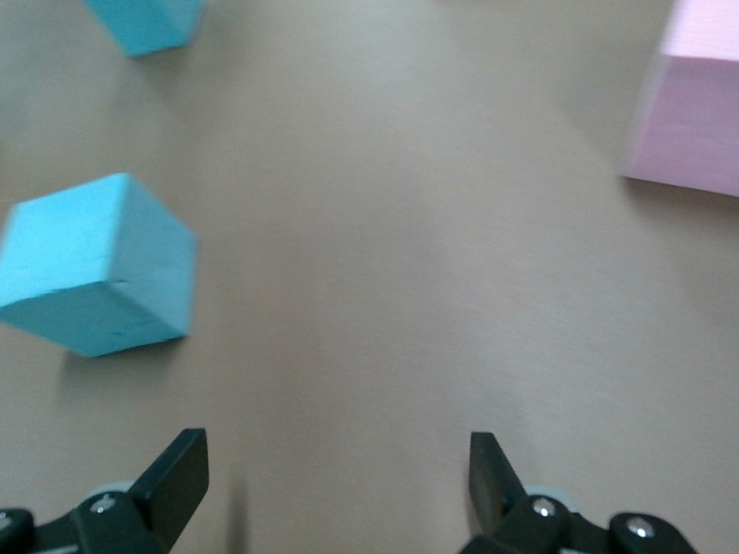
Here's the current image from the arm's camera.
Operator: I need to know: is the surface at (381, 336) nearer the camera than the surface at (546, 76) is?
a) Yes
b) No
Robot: a
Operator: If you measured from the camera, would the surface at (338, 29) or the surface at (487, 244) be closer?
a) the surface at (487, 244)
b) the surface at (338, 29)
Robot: a
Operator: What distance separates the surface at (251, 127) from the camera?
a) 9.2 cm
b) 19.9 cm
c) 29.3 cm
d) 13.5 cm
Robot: c
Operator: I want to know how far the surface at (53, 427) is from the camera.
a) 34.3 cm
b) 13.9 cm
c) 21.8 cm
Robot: c
